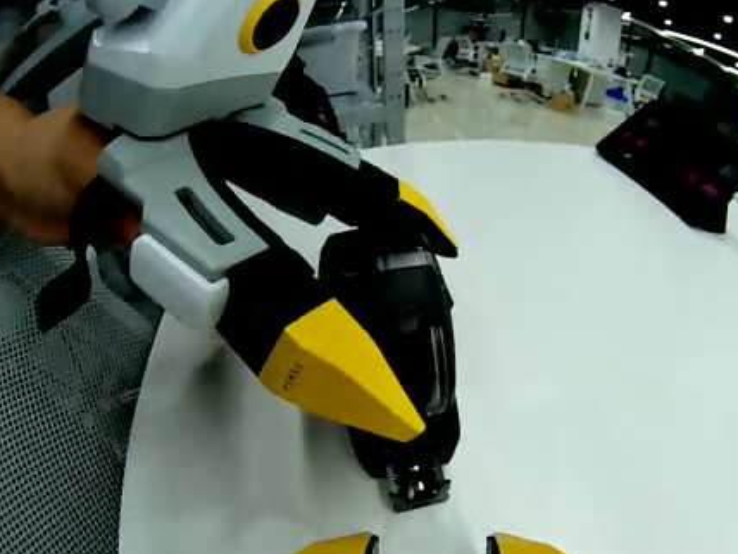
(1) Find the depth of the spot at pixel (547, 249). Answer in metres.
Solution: Approximately 0.262 metres.
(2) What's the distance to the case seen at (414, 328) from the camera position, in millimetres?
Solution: Around 118 millimetres.
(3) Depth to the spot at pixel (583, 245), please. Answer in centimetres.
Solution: Somewhere near 26.1 centimetres.
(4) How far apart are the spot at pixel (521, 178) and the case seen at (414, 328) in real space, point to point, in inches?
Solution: About 12.6 inches, straight-line.
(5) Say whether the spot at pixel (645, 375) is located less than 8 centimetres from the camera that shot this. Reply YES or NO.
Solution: NO
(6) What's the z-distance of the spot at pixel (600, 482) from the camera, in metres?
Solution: Depth: 0.124 metres.
